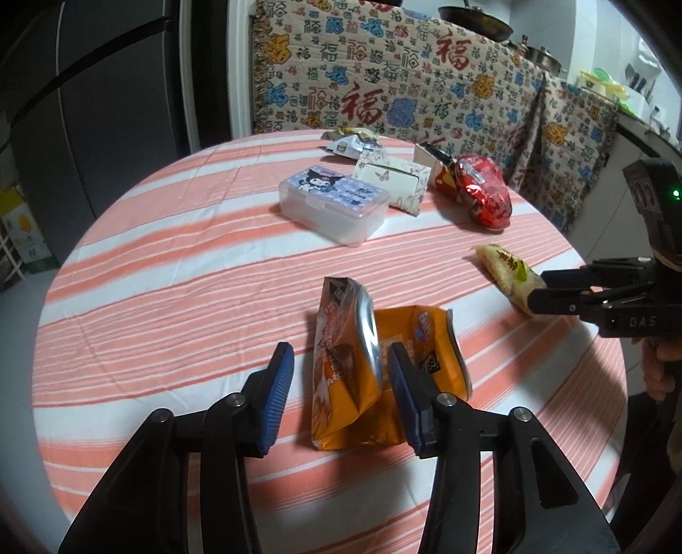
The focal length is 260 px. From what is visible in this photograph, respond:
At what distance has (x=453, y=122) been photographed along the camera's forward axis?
0.672 m

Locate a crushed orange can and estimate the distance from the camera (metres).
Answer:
(358, 367), 0.100 metres

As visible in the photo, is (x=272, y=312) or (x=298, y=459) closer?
(x=298, y=459)

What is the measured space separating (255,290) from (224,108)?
1.942 ft

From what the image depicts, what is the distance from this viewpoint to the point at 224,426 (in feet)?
0.203

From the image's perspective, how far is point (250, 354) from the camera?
14.4cm

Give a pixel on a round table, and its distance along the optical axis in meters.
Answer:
(178, 256), 0.192 meters

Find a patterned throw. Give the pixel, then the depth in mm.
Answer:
[426, 85], 569 mm

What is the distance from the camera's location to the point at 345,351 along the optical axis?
0.106 metres

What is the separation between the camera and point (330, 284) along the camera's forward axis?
13.9 centimetres

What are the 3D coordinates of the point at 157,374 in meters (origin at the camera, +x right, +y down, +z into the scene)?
(-0.111, 0.057, 0.125)

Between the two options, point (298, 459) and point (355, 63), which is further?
point (355, 63)

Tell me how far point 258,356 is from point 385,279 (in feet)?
0.349

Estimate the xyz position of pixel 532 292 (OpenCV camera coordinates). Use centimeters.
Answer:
(14.1, 0.9, 15.5)

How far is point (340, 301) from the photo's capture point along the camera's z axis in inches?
4.83

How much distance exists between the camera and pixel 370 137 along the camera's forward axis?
12.57 inches

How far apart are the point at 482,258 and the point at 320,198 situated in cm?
15.6

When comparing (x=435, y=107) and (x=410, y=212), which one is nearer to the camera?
(x=410, y=212)

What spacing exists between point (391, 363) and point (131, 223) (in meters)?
0.294

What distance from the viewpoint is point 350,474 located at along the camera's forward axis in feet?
0.341
